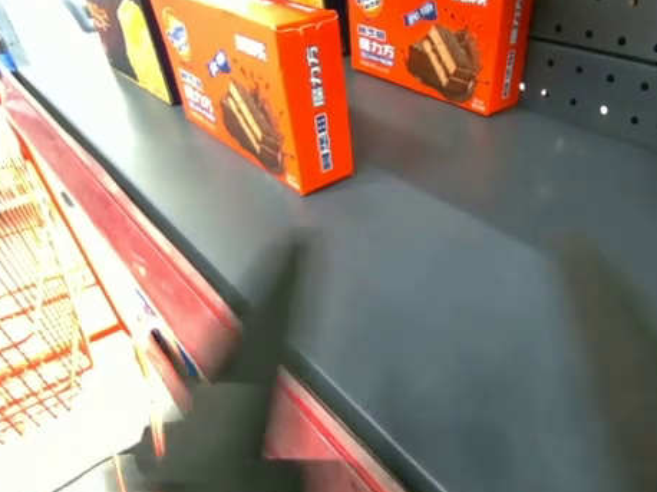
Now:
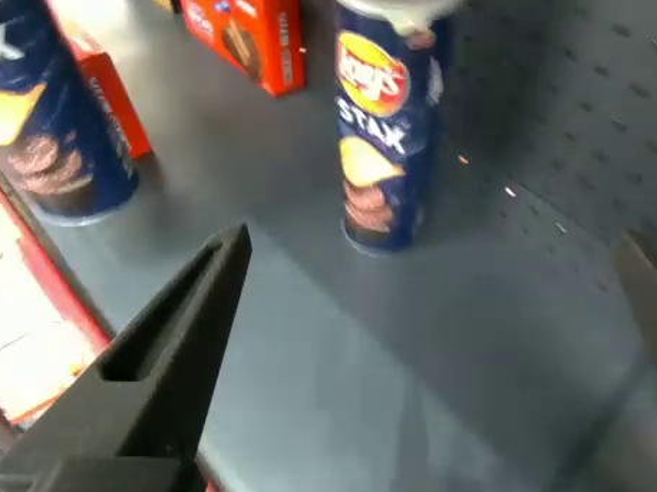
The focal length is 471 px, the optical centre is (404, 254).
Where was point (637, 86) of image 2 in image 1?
out of view
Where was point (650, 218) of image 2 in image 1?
out of view
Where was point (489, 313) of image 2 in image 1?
out of view
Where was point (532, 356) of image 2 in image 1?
out of view
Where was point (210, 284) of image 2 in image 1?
on the gripper
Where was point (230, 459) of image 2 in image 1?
out of view
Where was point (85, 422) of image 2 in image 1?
on the gripper
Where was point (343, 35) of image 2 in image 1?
out of view
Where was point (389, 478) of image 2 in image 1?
out of view
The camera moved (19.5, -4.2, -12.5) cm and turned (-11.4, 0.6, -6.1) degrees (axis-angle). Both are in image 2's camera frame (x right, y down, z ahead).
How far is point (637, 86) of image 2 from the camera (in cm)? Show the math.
Same point in image 1: out of view, so can't triangulate
Depth by eye ≈ 28.4 cm
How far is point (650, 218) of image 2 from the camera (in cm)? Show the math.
Same point in image 1: out of view, so can't triangulate
Depth by eye ≈ 32.6 cm
